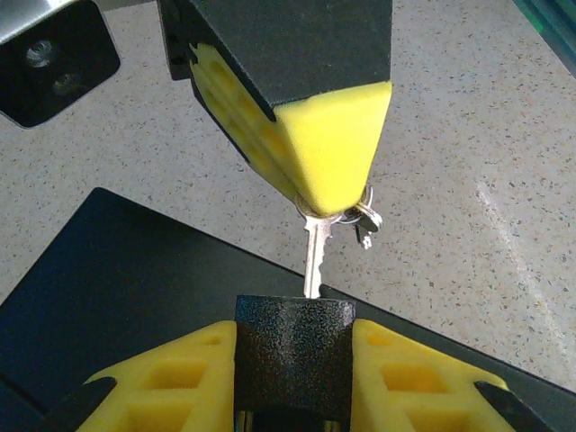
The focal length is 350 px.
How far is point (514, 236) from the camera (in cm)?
27.1
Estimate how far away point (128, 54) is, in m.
0.46
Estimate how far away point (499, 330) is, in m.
0.25
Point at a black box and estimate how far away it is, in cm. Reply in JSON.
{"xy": [118, 298], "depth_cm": 11.8}
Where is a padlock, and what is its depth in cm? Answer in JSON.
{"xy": [296, 352], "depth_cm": 8.4}
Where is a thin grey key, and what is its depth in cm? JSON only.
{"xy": [314, 256], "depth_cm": 10.3}
